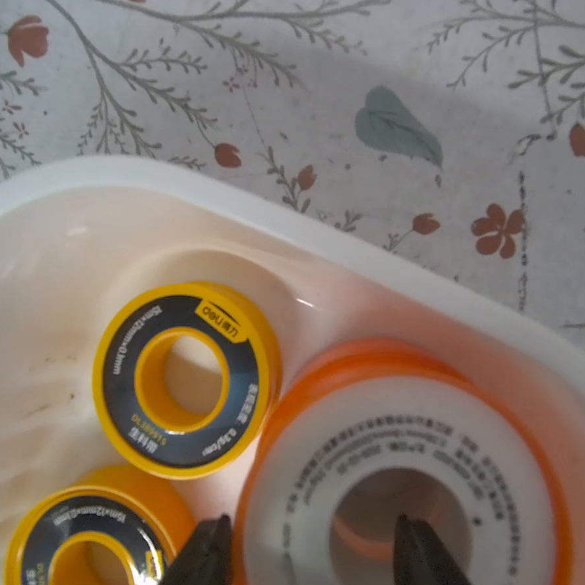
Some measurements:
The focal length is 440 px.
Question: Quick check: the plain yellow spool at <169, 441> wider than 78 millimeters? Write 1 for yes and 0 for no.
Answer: 0

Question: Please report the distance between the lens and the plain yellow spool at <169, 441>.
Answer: 13.3 centimeters

